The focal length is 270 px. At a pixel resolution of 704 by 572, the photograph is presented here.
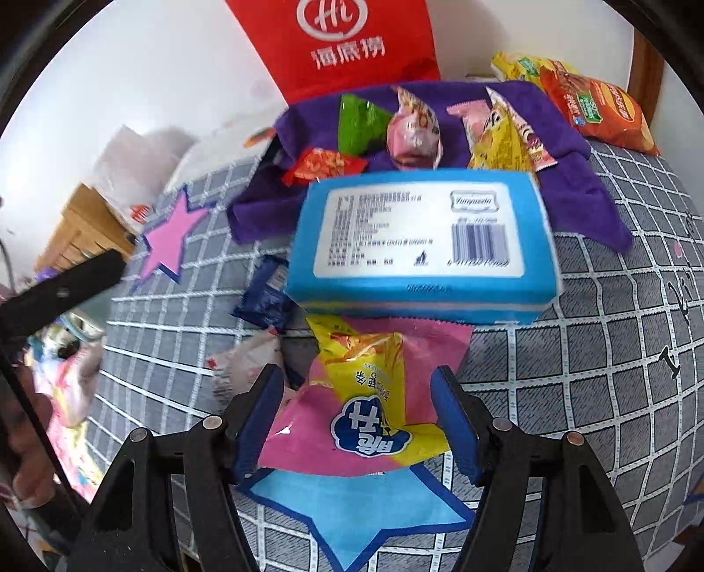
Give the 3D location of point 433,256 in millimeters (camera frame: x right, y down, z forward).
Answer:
(39, -22, 133)

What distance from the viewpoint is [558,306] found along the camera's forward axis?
15.4 centimetres

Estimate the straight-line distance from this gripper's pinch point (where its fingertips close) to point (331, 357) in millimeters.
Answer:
16

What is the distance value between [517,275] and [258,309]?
17.8cm

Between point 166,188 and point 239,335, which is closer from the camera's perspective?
point 239,335

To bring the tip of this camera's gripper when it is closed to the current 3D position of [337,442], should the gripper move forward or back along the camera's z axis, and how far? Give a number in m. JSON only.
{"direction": "back", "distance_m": 0.018}

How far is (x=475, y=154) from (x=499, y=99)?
101mm

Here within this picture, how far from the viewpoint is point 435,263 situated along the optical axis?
0.432ft

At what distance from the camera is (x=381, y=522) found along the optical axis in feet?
0.42

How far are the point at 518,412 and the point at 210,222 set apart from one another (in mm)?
363

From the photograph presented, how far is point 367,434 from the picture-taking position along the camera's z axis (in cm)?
10.9

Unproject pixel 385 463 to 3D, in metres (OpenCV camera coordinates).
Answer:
(0.014, 0.083, 0.119)

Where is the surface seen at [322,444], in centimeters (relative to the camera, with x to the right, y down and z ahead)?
(-1.6, 6.7, 11.2)

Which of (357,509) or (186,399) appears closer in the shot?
(357,509)

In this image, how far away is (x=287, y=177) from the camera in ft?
0.80

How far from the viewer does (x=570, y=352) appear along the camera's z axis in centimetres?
14.0

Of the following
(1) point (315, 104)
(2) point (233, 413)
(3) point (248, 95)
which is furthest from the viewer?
(3) point (248, 95)

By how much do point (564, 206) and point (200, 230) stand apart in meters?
0.38

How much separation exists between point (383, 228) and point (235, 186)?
25.5 cm

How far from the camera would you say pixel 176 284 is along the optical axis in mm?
267

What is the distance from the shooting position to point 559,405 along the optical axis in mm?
130

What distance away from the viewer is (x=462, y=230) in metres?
0.13

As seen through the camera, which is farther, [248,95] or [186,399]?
[248,95]

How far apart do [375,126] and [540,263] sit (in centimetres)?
19.9

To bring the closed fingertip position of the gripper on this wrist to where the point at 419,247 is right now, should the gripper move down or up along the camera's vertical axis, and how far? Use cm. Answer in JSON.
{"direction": "up", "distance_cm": 6.4}

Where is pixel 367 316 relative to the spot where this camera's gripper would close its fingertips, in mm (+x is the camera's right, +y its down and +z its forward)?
(5, -26, 41)

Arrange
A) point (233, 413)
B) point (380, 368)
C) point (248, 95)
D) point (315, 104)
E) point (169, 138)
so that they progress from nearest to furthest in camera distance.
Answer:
point (233, 413) → point (380, 368) → point (315, 104) → point (248, 95) → point (169, 138)
